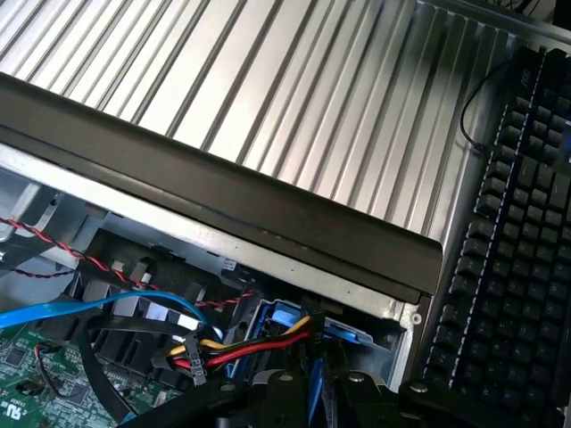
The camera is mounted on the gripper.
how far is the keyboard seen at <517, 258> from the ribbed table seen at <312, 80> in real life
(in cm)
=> 27.6
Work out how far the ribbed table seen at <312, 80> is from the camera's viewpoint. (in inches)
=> 15.5
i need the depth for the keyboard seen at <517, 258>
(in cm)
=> 32.4
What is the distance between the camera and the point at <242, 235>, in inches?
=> 6.6
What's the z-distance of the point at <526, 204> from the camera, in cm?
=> 33.8
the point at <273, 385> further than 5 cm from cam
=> Yep
